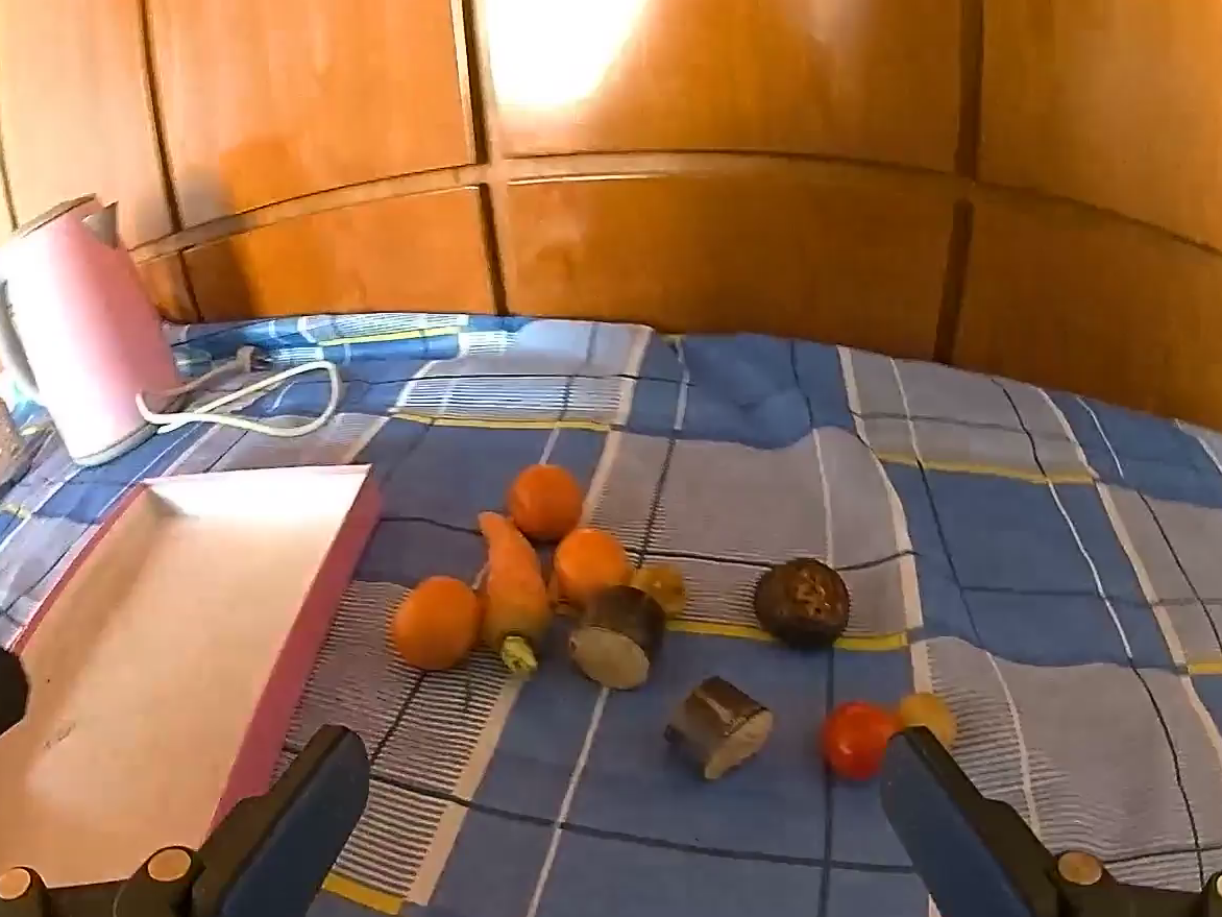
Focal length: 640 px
Moving the carrot @ x=517, y=602 only sideways to close the gap with the dark round fruit @ x=801, y=602, does it go left or right? -> right
If a pan meant to centre the shallow pink-rimmed tray @ x=169, y=653 went the wrong way, which edge of the view would the shallow pink-rimmed tray @ x=169, y=653 drift toward, left or right? -> left
In a mirror-image copy of the picture, is the dark round fruit @ x=801, y=602 farther left than the carrot @ x=517, y=602? -> yes
